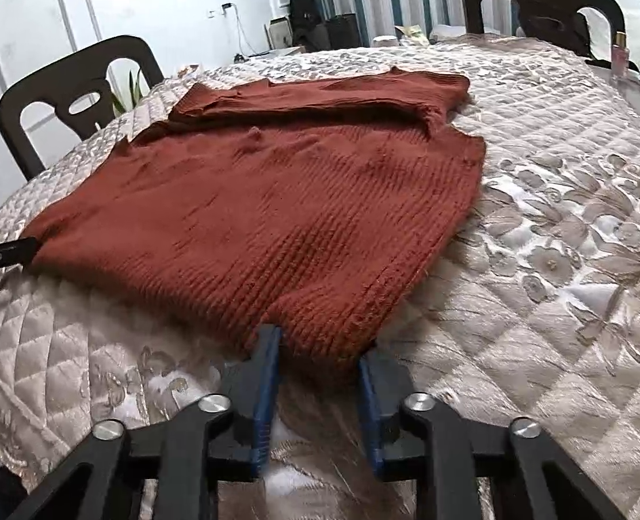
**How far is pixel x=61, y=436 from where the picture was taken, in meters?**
0.113 meters

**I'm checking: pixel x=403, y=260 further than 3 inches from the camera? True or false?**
True

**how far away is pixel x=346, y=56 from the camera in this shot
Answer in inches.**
23.2 inches

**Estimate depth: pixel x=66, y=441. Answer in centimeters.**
11.1 centimeters

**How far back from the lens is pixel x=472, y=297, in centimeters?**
14.1 centimeters

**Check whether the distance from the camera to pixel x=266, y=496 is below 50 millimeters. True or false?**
False

